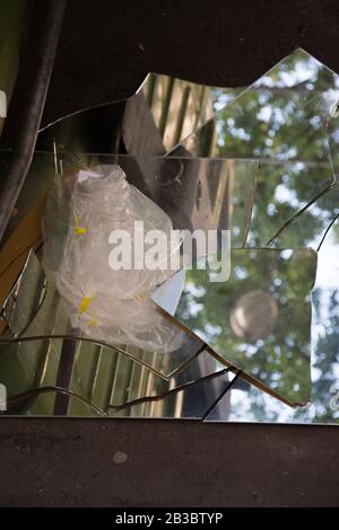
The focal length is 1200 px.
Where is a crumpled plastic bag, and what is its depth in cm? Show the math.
Location: (88, 259)
Endpoints: (77, 174), (133, 345)
Size in the image = √((133 − 77)² + (345 − 174)²) = 180 px
Physical size ≈ 26.9 cm
Depth = focal length × physical size ÷ size in the image = 1200 × 26.9 ÷ 180 = 179.3 cm
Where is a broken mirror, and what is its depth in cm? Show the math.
Location: (255, 315)
Endpoints: (203, 257), (310, 397)
Size in the image = √((310 − 203)² + (397 − 257)²) = 176 px
Physical size ≈ 26.1 cm
Depth = focal length × physical size ÷ size in the image = 1200 × 26.1 ÷ 176 = 178.0 cm
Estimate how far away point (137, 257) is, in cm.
178.5
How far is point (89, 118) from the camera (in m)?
1.88
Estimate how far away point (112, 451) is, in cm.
180.0
